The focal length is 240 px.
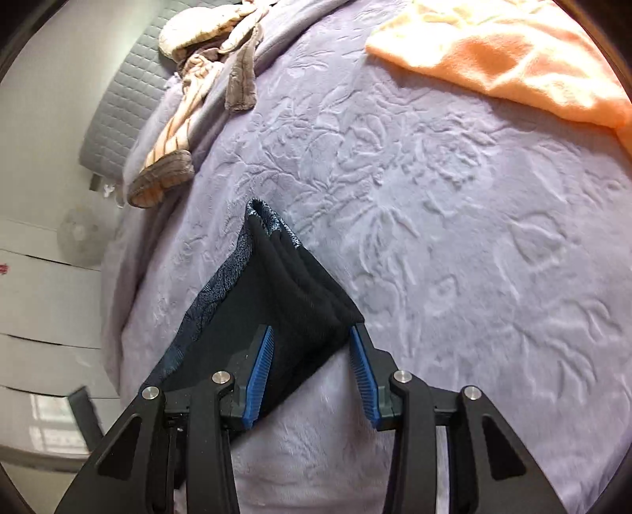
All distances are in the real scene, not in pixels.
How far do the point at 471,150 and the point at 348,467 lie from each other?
0.208 m

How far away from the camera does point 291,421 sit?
0.488 feet

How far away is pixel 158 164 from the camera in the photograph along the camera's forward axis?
294mm

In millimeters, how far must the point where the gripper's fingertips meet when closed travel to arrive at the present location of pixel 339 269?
48

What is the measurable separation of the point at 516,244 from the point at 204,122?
418 mm

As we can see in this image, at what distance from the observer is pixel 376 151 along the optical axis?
5.96 inches

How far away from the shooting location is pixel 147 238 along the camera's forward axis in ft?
1.266

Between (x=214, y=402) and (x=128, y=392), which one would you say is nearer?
(x=214, y=402)

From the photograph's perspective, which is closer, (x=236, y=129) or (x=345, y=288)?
(x=345, y=288)

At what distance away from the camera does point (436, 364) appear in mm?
105

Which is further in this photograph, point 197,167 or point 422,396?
point 197,167

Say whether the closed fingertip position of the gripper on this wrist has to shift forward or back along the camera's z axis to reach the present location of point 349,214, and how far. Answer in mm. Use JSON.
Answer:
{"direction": "forward", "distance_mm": 29}

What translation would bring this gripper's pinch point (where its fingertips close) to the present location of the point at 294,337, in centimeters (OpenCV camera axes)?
(-1.2, 0.8, 2.3)

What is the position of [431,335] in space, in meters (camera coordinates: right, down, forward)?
(0.062, 0.034, 0.111)

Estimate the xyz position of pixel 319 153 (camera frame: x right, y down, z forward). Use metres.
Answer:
(0.006, -0.094, 0.183)

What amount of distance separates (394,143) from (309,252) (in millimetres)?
98

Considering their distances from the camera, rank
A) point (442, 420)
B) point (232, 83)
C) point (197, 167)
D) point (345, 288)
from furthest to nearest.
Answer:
point (197, 167) → point (232, 83) → point (345, 288) → point (442, 420)

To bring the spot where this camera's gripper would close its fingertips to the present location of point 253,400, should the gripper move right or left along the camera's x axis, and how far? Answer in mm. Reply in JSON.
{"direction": "left", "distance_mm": 21}

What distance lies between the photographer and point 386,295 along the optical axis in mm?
133

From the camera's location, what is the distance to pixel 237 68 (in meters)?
0.243

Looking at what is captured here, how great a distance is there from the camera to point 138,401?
58mm

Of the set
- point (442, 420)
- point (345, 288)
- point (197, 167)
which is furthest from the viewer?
point (197, 167)

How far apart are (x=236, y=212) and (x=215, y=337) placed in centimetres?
12.7

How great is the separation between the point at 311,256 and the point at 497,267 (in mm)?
118

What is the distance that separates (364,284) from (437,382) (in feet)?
0.235

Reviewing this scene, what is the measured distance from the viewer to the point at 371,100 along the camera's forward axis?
0.157 m

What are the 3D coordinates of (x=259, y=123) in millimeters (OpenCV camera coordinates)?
(-61, -171, 243)
